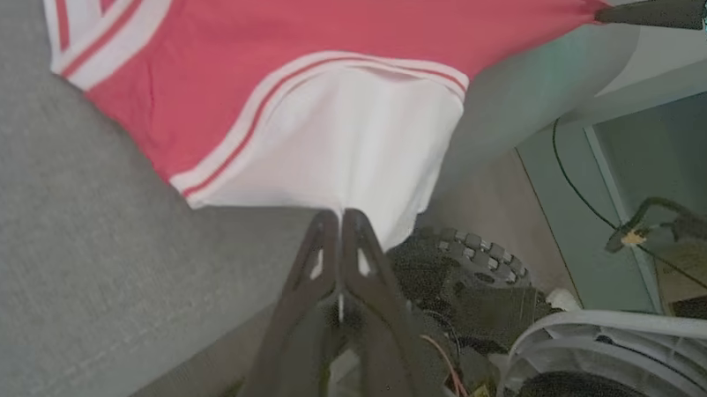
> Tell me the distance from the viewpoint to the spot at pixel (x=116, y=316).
18.6cm
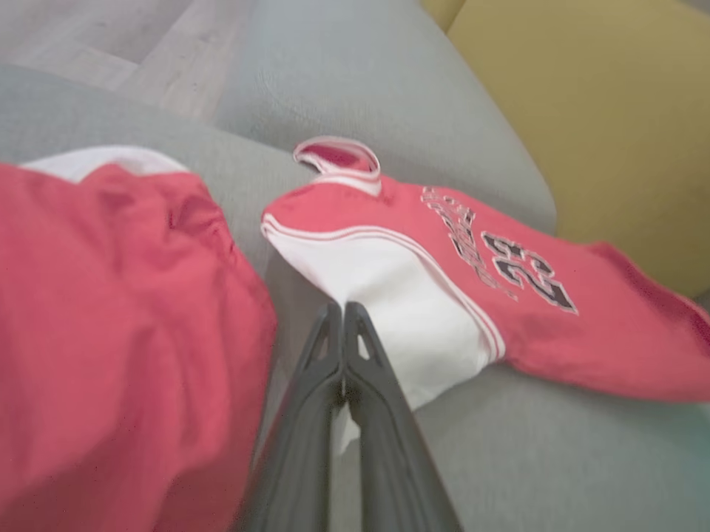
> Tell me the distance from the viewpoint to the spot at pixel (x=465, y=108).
64.1cm
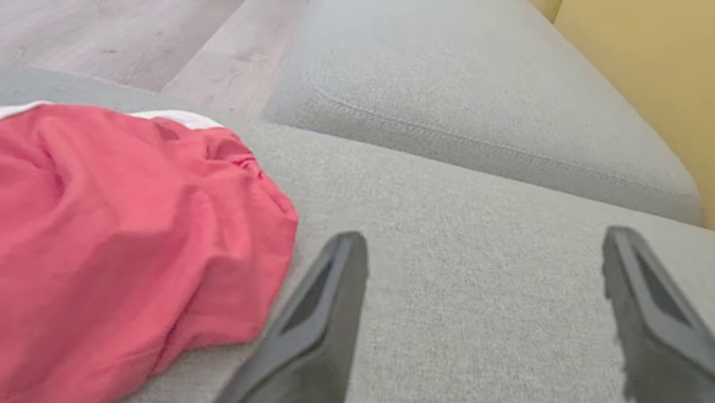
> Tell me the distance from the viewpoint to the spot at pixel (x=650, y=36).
104.8cm
